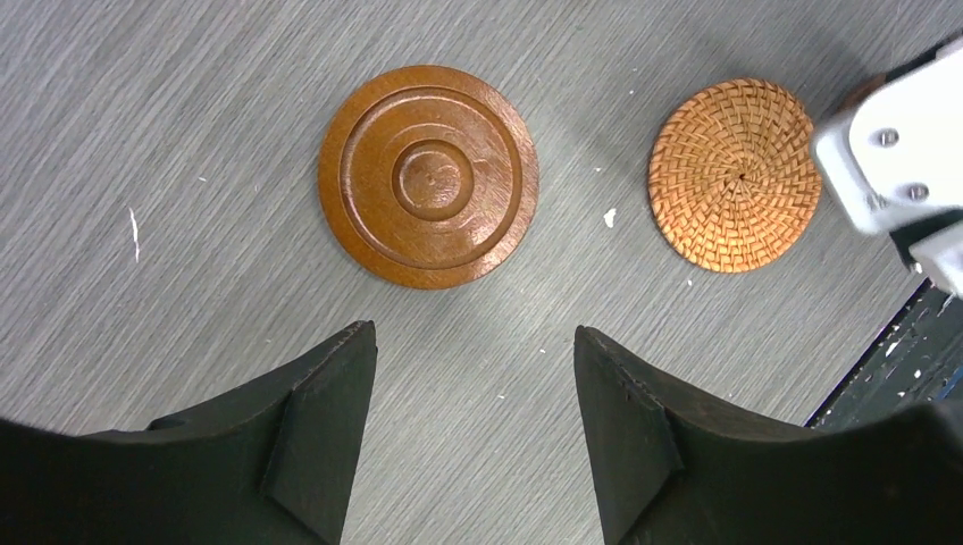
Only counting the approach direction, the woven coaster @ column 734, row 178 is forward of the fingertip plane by 13.6 cm.
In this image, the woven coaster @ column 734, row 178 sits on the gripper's right.
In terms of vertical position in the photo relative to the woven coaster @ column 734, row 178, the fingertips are further down.
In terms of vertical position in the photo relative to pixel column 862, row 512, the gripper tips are further up.
